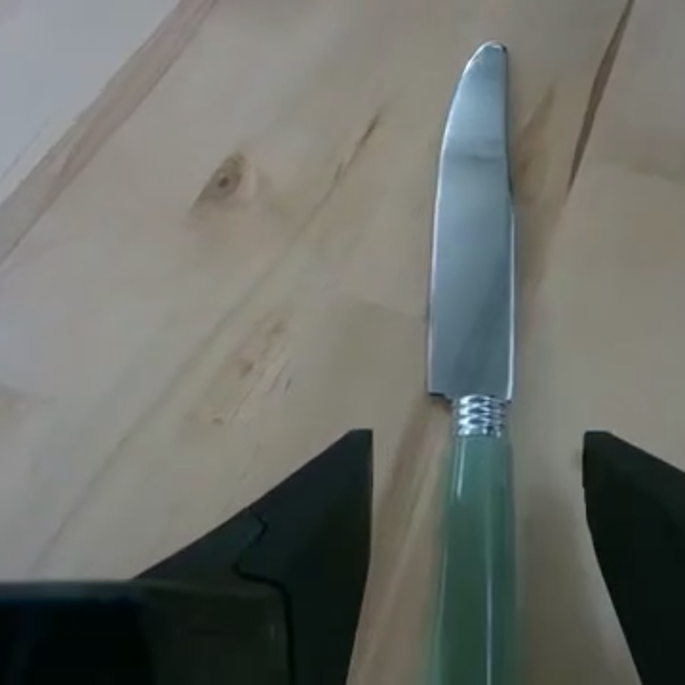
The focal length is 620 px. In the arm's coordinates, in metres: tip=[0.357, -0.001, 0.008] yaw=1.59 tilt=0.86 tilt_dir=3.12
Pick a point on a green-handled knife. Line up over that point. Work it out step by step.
Green-handled knife: at (476, 362)
Going straight down, the gripper lands at: (472, 478)
Error right in the picture ≈ 0.002 m
Error up in the picture ≈ 0.026 m
Picture right, in the arm's axes = (cos(yaw), sin(yaw)) = (cos(1.59), sin(1.59)) = (-0.019, 1.000)
Picture up, in the arm's axes = (-sin(yaw), cos(yaw)) = (-1.000, -0.019)
Move = error right × picture right + error up × picture up = 0.002 × (-0.019, 1.000) + 0.026 × (-1.000, -0.019) = (-0.026, 0.002) m
Goal = tip + move = (0.357, -0.001) + (-0.026, 0.002) = (0.331, 0.001) m
Distance to move = √((-0.026)² + 0.002²) = 0.026 m
Lined up to begin with (within 0.02 m)? 0.026 ≥ 0.02, so no
